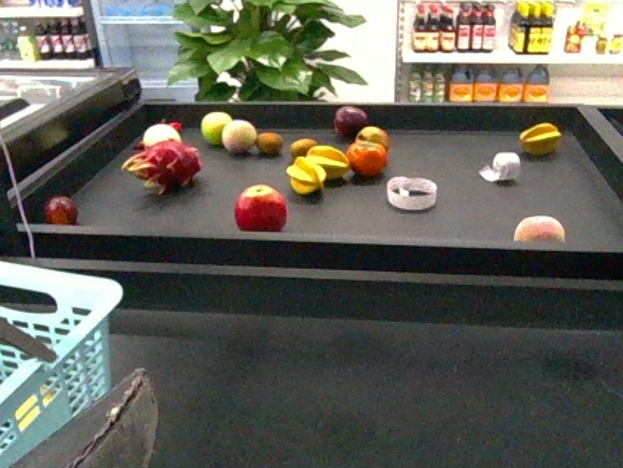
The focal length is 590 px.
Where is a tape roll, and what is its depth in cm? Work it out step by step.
Pixel: (411, 194)
Edges: (387, 193), (436, 193)
Size in pixels = 436 - 387 = 49 px
True size: about 9.6 cm
Depth = focal length * true size / size in pixels = 590 * 9.6 / 49 = 115.6 cm
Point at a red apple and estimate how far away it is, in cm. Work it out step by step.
Pixel: (260, 204)
Edges: (235, 208), (287, 208)
Size in pixels = 287 - 235 = 52 px
True size: about 9.1 cm
Depth = focal length * true size / size in pixels = 590 * 9.1 / 52 = 103.2 cm
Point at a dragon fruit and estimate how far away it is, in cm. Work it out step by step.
Pixel: (164, 164)
Edges: (136, 176), (196, 155)
Size in pixels = sqrt((196 - 136)^2 + (176 - 155)^2) = 64 px
True size: about 13.0 cm
Depth = focal length * true size / size in pixels = 590 * 13.0 / 64 = 119.8 cm
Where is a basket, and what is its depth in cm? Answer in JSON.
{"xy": [0, 399], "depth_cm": 44.5}
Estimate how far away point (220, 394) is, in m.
0.72
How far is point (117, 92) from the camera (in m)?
1.51
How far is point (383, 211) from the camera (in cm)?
113.2
